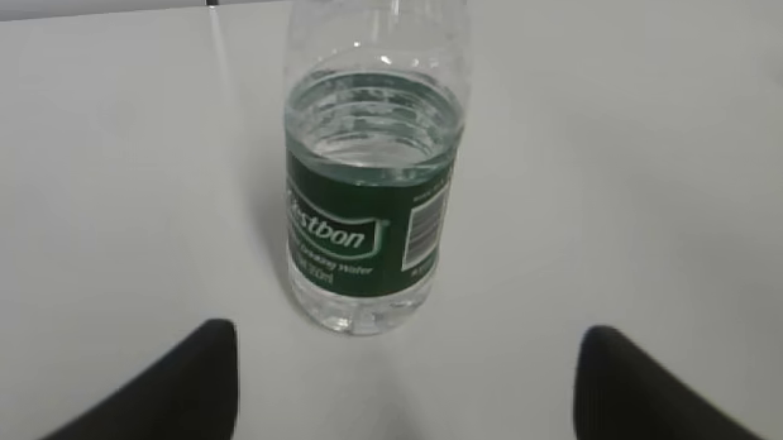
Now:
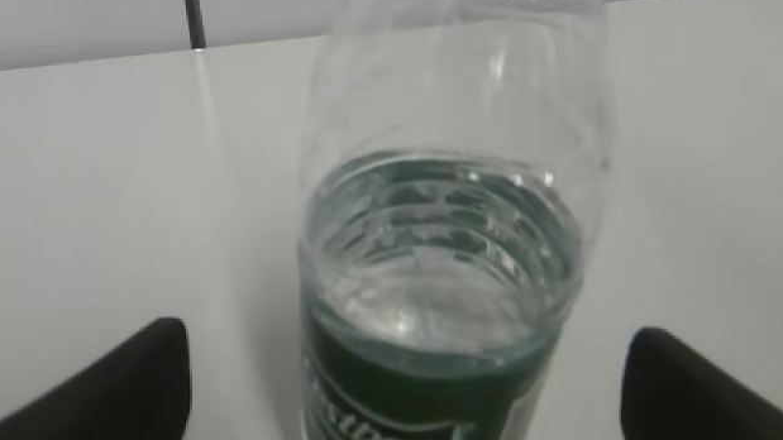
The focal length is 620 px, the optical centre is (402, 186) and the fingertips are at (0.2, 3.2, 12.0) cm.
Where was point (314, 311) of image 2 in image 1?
[293, 151]
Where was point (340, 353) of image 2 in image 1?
[309, 174]
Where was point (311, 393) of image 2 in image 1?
[292, 213]
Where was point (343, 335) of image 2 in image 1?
[311, 163]
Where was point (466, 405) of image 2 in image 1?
[384, 206]
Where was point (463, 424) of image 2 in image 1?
[381, 220]
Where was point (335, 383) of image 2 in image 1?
[306, 198]
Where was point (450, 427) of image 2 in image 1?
[374, 222]
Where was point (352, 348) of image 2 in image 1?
[315, 169]
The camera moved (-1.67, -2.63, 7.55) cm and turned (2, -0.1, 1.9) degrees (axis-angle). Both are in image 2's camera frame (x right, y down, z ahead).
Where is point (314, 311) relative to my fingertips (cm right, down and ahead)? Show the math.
Same point in image 1: (293, 151)
Lens distortion: small
With the camera's turn undone = (293, 151) rotated by (-2, 0.1, -1.9) degrees = (294, 176)
Shift in y = 176 - 311 = -135 px
Pixels from centre = 176 - 186 = -10 px
Depth = (focal length * move down - pixels from centre * move ahead) / shift = (620 * (-2.63) - (-10) * 7.55) / (-135) = (-1630.6 - (-75.5)) / (-135) = -1555.1 / (-135) = 11.5 cm
Right of the camera = (x - centre x) * depth / focal length = (314 - 402) * 11.5 / 620 = -1.6 cm
Down from the camera = (y - centre y) * depth / focal length = (311 - 186) * 11.5 / 620 = 2.3 cm
From the fingertips = (right, down, depth) - fingertips = (-1.6, 2.3, 11.5) - (0.2, 3.2, 12.0) = (-1.8, -0.9, -0.5) cm
Would closing now pinch that exact spot? yes
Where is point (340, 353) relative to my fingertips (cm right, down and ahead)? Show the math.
Same point in image 1: (309, 174)
Lens distortion: small
With the camera's turn undone = (309, 174) rotated by (-2, 0.1, -1.9) degrees = (310, 199)
Shift in y = 199 - 353 = -154 px
Pixels from centre = 199 - 186 = 13 px
Depth = (focal length * move down - pixels from centre * move ahead) / shift = (620 * (-2.63) - 13 * 7.55) / (-154) = (-1630.6 - 98.15) / (-154) = -1728.75 / (-154) = 11.2 cm
Right of the camera = (x - centre x) * depth / focal length = (340 - 402) * 11.2 / 620 = -1.1 cm
Down from the camera = (y - centre y) * depth / focal length = (353 - 186) * 11.2 / 620 = 3.0 cm
From the fingertips = (right, down, depth) - fingertips = (-1.1, 3.0, 11.2) - (0.2, 3.2, 12.0) = (-1.3, -0.2, -0.8) cm
Would closing now pinch that exact spot? yes
